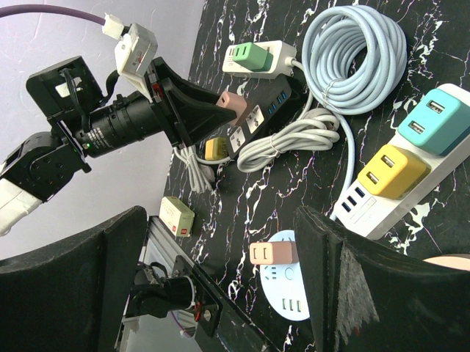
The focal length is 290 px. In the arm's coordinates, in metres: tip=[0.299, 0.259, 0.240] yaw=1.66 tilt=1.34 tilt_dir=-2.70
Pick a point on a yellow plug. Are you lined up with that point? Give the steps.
Yellow plug: pixel (393, 170)
Spot straight below the gripper: (415, 230)
Gap right in the picture: about 0.024 m (measured in the arm's xy plane; from this camera angle, the point appears left of the landing spot)
Gap up in the picture: about 0.041 m
Picture right, in the arm's axes = (cos(yaw), sin(yaw)) = (cos(1.66), sin(1.66)) = (-0.089, 0.996)
Picture up, in the arm's axes = (-sin(yaw), cos(yaw)) = (-0.996, -0.089)
Move = gap right * picture right + gap up * picture up = 0.024 * (-0.089, 0.996) + 0.041 * (-0.996, -0.089) = (-0.043, 0.020) m
Goal = tip + move = (0.299, 0.259) + (-0.043, 0.020) = (0.256, 0.279) m
Distance to move = sqrt((-0.043)^2 + 0.020^2) = 0.047 m
Lined up (within 0.02 m)? 0.047 >= 0.02, so no
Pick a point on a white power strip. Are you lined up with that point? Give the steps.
White power strip: pixel (374, 214)
Spot straight below the gripper: (415, 230)
Gap right in the picture: about -0.022 m
Gap up in the picture: about 0.016 m
Picture right, in the arm's axes = (cos(yaw), sin(yaw)) = (cos(1.66), sin(1.66)) = (-0.089, 0.996)
Picture up, in the arm's axes = (-sin(yaw), cos(yaw)) = (-0.996, -0.089)
Move = gap right * picture right + gap up * picture up = -0.022 * (-0.089, 0.996) + 0.016 * (-0.996, -0.089) = (-0.014, -0.023) m
Goal = tip + move = (0.299, 0.259) + (-0.014, -0.023) = (0.285, 0.236) m
Distance to move = sqrt((-0.014)^2 + (-0.023)^2) = 0.027 m
Lined up (within 0.02 m)? 0.027 >= 0.02, so no
